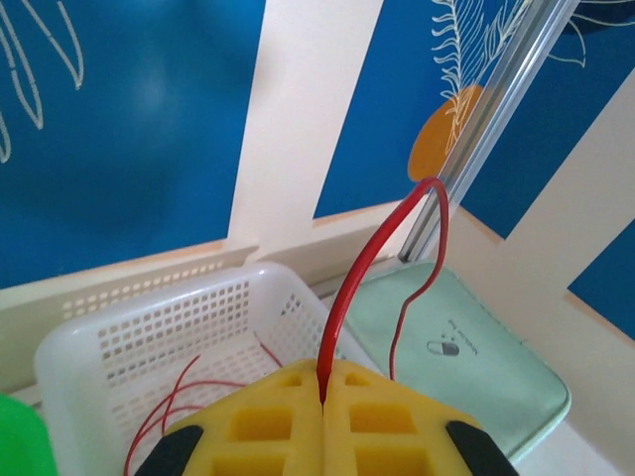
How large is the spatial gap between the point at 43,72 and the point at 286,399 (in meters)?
0.281

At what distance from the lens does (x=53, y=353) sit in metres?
0.323

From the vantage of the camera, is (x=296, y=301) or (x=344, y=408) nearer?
(x=344, y=408)

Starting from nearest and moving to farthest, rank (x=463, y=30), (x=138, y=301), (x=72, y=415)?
(x=72, y=415), (x=138, y=301), (x=463, y=30)

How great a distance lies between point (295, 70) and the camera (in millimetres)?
357

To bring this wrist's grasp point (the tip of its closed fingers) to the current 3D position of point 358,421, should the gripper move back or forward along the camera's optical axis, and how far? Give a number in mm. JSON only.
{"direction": "back", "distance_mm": 23}

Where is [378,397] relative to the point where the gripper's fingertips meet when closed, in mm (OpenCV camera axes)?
(10, -5, -21)

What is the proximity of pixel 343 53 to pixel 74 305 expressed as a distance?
1.192ft

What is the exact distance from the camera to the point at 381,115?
0.467 m

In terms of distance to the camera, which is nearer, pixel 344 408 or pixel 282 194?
pixel 344 408

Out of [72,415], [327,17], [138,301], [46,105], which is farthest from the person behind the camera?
[138,301]

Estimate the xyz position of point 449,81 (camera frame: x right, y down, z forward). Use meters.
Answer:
(0.170, -0.201, 0.501)

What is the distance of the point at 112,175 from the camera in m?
0.321

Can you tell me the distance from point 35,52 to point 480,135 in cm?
54.7

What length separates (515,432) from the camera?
0.399m

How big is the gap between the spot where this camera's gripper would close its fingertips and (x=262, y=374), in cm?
40.1

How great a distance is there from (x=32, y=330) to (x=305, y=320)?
0.890ft

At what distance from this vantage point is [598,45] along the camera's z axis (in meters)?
0.477

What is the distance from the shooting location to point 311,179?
46.8 centimetres

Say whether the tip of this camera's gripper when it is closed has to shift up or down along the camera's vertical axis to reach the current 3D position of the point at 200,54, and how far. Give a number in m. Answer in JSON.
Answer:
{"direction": "up", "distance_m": 0.176}

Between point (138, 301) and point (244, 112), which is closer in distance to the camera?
point (244, 112)

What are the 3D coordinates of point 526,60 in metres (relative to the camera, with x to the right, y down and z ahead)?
(0.281, -0.238, 0.521)

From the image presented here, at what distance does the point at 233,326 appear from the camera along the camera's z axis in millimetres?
475

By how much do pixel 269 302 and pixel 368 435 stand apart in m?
0.423

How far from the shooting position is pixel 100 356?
0.372 metres

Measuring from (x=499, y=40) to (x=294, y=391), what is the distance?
57.1 cm

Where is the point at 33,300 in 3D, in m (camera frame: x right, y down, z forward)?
(-0.260, 0.058, 0.353)
